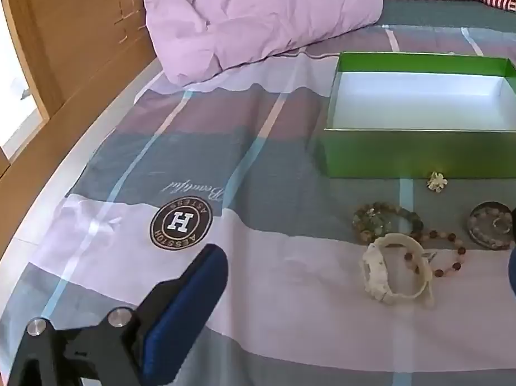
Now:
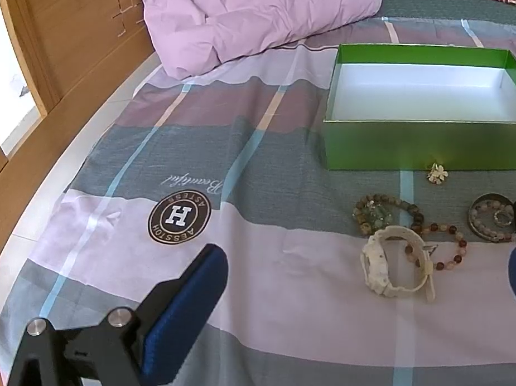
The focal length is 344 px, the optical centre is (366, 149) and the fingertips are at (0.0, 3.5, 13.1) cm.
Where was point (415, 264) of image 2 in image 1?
[415, 271]
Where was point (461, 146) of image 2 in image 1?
[460, 155]
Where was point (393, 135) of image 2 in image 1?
[393, 143]
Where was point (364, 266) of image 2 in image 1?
[364, 273]
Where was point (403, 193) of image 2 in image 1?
[402, 201]
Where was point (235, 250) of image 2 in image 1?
[236, 256]
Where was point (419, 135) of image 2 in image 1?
[418, 144]
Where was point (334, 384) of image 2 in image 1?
out of view
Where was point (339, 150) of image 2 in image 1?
[339, 158]
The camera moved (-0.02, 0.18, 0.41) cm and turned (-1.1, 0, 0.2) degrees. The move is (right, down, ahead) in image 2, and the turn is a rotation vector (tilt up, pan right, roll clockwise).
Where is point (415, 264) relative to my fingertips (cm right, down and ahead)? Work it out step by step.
Match in image 1: (415, 271)
Lens distortion: small
Corrected for the turn = (415, 271) rotated by (1.1, 0, -0.2) degrees = (415, 263)
Disparity in y = 263 - 264 = -1 px, too small to triangulate
Depth ~ 30.5 cm
Right of the camera ~ 4.6 cm
Down from the camera ~ 10.8 cm
From the fingertips = (right, down, depth) - fingertips = (4.6, 10.8, 30.5) - (0.0, 3.5, 13.1) = (4.6, 7.3, 17.4) cm
If I closed now, would that point be between the fingertips? no
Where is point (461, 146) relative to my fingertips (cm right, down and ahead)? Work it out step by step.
Match in image 1: (460, 155)
Lens distortion: small
Corrected for the turn = (460, 155) rotated by (1.1, 0, -0.2) degrees = (460, 148)
Disparity in y = 148 - 146 = 2 px, too small to triangulate
Depth ~ 37.5 cm
Right of the camera ~ 10.6 cm
Down from the camera ~ -0.3 cm
From the fingertips = (right, down, depth) - fingertips = (10.6, -0.3, 37.5) - (0.0, 3.5, 13.1) = (10.6, -3.8, 24.4) cm
If I closed now, would that point be between the fingertips? no
